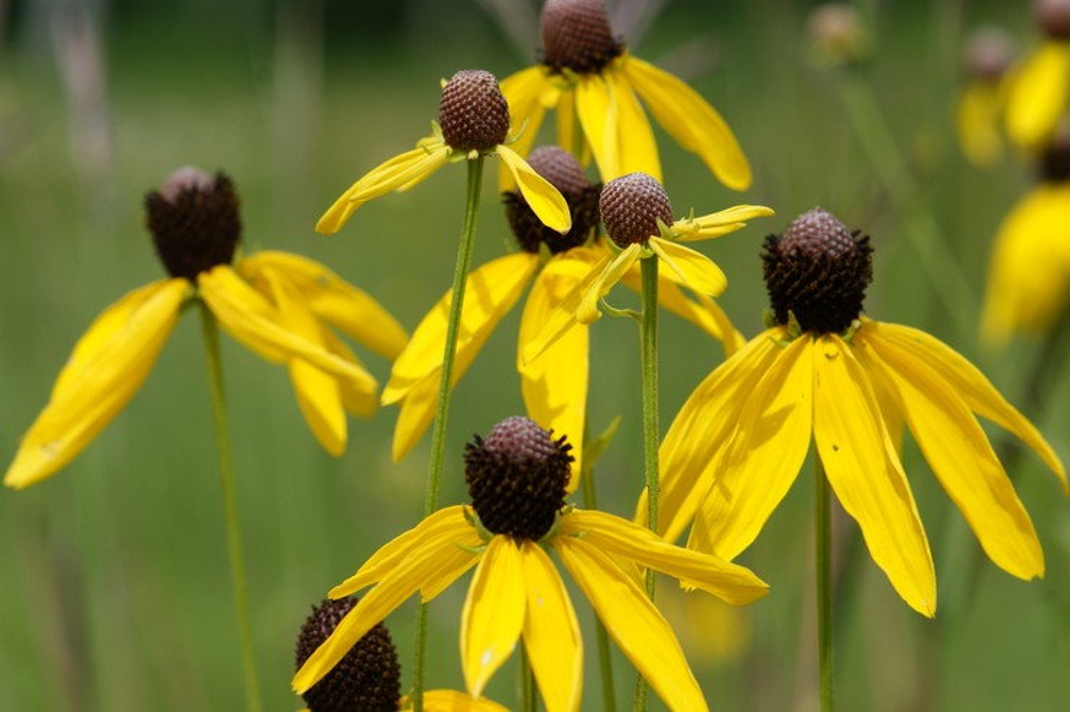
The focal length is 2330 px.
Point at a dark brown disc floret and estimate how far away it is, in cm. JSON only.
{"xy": [817, 272], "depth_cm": 32.7}
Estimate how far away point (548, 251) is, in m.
0.360
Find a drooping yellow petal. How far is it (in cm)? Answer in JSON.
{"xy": [869, 473], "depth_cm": 30.7}
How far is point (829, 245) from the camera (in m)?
0.333
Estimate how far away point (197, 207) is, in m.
0.406
